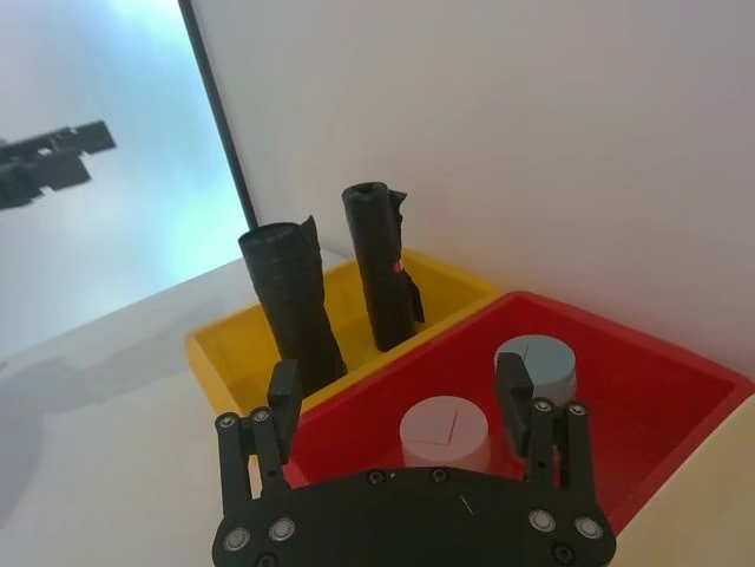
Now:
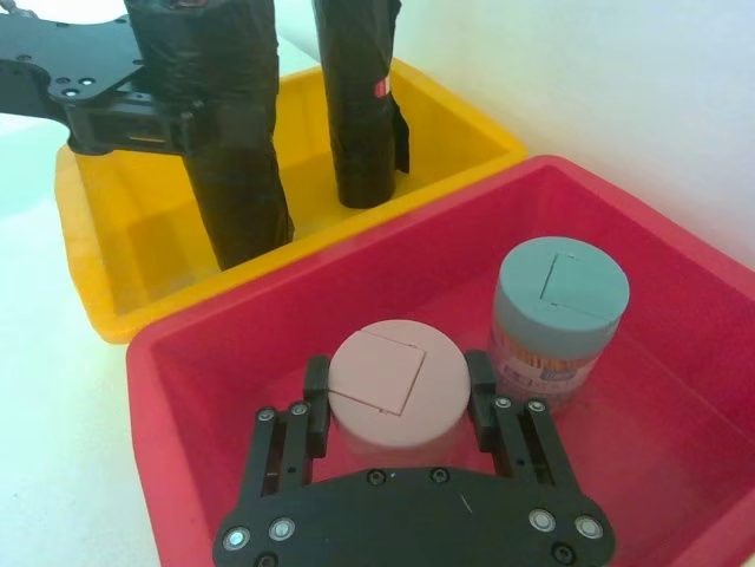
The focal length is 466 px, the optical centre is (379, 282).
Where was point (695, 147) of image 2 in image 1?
[602, 269]
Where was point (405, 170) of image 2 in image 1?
[421, 321]
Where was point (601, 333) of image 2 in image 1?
[563, 385]
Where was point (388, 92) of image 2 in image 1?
[402, 269]
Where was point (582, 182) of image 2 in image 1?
[539, 303]
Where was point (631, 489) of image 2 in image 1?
[624, 503]
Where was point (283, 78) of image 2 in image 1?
[326, 271]
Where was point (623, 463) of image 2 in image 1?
[614, 487]
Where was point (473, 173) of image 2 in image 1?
[467, 309]
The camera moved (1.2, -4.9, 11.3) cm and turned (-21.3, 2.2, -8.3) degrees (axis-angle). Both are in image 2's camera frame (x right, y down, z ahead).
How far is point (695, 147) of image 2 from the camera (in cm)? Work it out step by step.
In image 1: (602, 269)
Lens distortion: small
Without the rotation = (602, 269) rotated by (21.3, -2.2, 8.3) degrees = (607, 122)
Parallax in x = 607 - 695 = -88 px
Pixels from centre = 607 - 379 = 228 px
Depth = (focal length * move right - pixels from centre * move ahead) / parallax = (466 * 1.2 - 228 * 11.3) / (-88) = (559.2 - 2576.4) / (-88) = -2017.2 / (-88) = 22.9 cm
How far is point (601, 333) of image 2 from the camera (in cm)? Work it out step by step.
In image 1: (563, 385)
Lens distortion: small
Without the rotation = (563, 385) rotated by (21.3, -2.2, 8.3) degrees = (535, 233)
Parallax in y = 233 - 333 = -100 px
Pixels from centre = 233 - 282 = -49 px
Depth = (focal length * move down - pixels from centre * move ahead) / parallax = (466 * (-4.9) - (-49) * 11.3) / (-100) = (-2283.4 - (-553.7)) / (-100) = -1729.7 / (-100) = 17.3 cm
